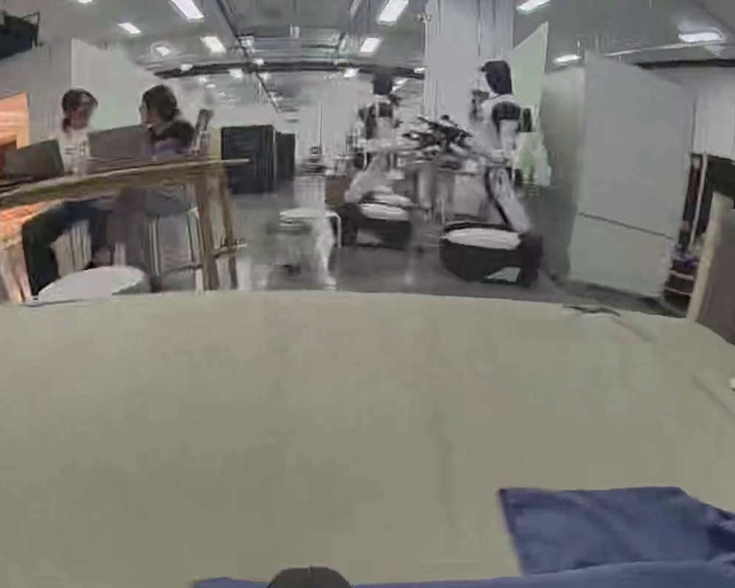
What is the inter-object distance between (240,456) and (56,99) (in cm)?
706.4

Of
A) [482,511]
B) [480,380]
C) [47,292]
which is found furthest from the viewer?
[47,292]

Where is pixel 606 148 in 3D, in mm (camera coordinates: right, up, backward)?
(1703, 1107, -2694)

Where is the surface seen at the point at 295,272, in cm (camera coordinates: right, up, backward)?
(-45.9, 14.2, -270.2)

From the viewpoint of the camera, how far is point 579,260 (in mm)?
2959

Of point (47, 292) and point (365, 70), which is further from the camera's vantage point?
point (365, 70)

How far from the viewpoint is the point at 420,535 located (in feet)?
0.97

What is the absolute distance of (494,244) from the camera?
2.78m

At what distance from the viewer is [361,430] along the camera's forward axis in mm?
427

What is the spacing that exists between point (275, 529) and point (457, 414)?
10.28 inches

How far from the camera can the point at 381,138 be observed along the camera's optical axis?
337.8 cm

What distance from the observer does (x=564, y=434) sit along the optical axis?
0.45 metres

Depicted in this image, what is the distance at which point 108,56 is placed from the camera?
18.740ft

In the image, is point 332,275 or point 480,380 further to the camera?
point 332,275

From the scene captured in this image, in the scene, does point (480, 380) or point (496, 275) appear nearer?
point (480, 380)

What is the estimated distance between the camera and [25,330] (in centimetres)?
62.4

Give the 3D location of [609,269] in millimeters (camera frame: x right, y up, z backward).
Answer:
(1839, 266, -2958)

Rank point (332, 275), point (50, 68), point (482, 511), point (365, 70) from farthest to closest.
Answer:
1. point (365, 70)
2. point (50, 68)
3. point (332, 275)
4. point (482, 511)

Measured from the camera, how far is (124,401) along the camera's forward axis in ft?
1.44

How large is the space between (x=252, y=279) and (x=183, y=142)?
111.0 cm

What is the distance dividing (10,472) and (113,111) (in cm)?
774.2

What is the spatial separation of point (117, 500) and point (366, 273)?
2616mm

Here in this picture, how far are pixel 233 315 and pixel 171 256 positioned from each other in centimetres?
173.5
